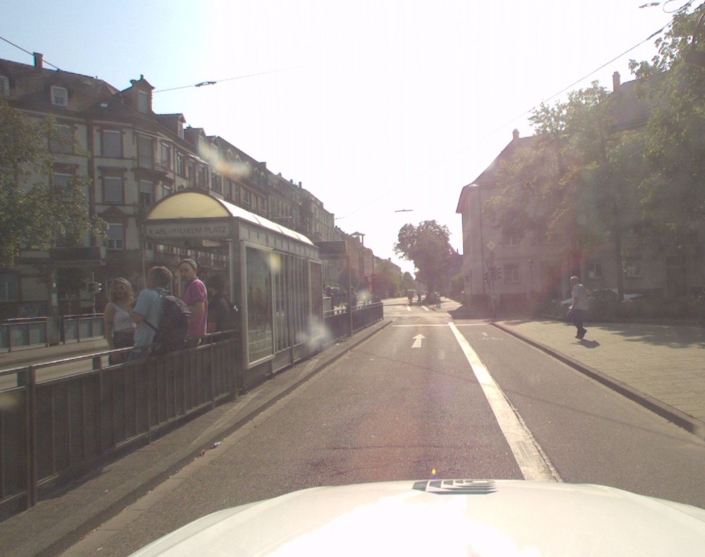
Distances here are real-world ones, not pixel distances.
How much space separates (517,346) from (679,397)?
753 centimetres

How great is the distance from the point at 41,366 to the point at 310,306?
304 inches

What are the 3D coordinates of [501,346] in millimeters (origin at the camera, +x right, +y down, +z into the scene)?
(4189, 1870, 13526)

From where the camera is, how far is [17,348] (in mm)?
17283

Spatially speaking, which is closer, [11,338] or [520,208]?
[11,338]

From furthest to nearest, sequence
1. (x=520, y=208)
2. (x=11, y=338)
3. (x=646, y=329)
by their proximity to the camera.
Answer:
(x=520, y=208) → (x=11, y=338) → (x=646, y=329)

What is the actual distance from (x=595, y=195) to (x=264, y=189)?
190 ft

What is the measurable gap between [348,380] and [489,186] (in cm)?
3542

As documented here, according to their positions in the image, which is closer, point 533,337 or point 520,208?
point 533,337

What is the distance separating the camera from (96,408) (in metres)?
4.66

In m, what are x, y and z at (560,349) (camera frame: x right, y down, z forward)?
(5.07, 1.69, 11.44)

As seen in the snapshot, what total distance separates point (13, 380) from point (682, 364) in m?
13.4

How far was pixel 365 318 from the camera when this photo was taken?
20704 millimetres

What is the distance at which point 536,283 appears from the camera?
130 feet

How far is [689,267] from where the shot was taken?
31555 millimetres

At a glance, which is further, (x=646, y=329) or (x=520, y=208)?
(x=520, y=208)

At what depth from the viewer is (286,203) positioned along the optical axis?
271 ft

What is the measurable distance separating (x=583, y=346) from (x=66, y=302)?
40.4 m

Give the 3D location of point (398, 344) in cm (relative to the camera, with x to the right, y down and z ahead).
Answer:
(153, 199, 1549)

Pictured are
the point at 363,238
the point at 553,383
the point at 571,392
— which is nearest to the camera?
the point at 571,392

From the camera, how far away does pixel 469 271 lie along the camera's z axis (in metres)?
46.0

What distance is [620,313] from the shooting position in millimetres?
16637

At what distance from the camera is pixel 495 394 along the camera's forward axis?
23.5 ft
